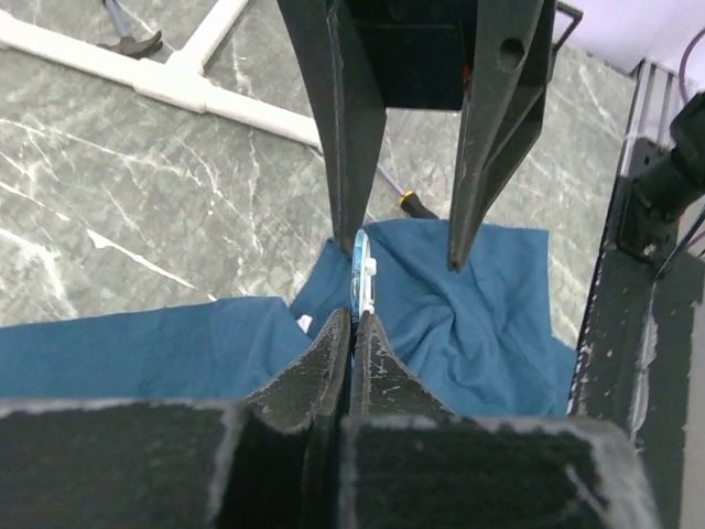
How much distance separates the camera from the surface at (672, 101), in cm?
approximately 67.0 centimetres
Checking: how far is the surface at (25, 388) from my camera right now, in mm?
approximately 340 millimetres
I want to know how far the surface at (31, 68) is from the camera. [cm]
approximately 47.3 centimetres
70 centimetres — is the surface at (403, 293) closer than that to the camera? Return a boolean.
true
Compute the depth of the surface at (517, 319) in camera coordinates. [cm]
approximately 42.0 centimetres
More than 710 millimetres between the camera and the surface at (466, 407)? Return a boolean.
false
